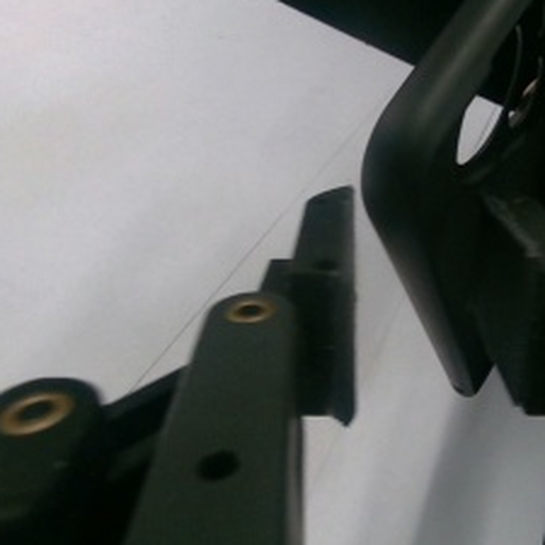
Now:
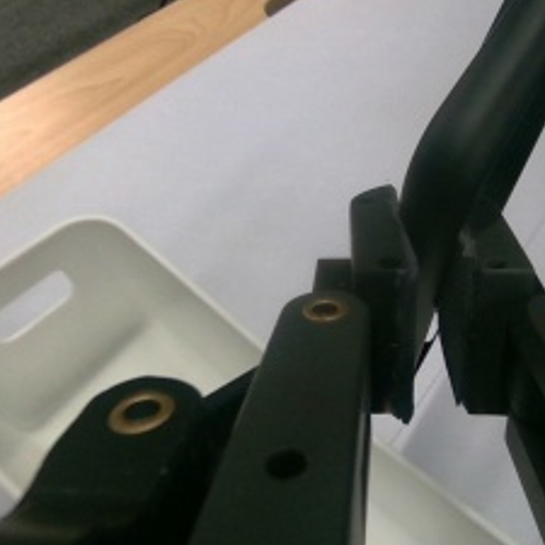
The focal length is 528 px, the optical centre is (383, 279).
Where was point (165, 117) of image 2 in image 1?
out of view
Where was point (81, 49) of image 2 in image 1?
out of view
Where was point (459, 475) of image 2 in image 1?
out of view
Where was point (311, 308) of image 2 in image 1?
on the gripper
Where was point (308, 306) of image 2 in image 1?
on the gripper
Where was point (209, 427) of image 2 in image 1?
on the gripper
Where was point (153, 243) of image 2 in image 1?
out of view
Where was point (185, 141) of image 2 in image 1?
out of view
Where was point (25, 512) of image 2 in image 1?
on the gripper
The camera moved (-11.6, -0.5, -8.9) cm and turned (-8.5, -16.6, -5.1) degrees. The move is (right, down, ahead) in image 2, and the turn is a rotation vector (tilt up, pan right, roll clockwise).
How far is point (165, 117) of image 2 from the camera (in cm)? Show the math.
Match in image 1: out of view, so can't triangulate
Depth by eye ≈ 39.7 cm
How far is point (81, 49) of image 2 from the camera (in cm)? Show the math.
Match in image 1: out of view, so can't triangulate
Depth by eye ≈ 134.7 cm
